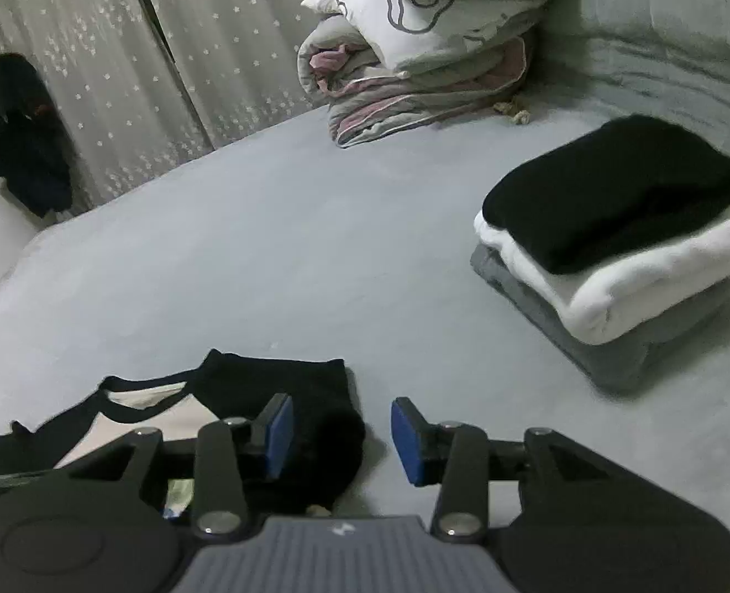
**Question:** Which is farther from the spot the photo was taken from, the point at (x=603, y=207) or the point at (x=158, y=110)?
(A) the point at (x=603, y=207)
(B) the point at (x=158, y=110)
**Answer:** (B)

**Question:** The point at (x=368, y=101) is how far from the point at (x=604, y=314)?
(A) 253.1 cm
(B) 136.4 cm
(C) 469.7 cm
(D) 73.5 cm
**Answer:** (D)

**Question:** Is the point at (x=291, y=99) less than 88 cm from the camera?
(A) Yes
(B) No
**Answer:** (B)

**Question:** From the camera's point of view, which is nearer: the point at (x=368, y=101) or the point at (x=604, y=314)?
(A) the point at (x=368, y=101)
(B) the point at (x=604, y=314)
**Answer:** (B)

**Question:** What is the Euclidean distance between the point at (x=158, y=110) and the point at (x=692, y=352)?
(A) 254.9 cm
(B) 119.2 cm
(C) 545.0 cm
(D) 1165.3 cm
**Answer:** (A)

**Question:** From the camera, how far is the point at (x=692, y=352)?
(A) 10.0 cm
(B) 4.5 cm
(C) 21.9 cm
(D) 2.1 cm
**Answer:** (C)

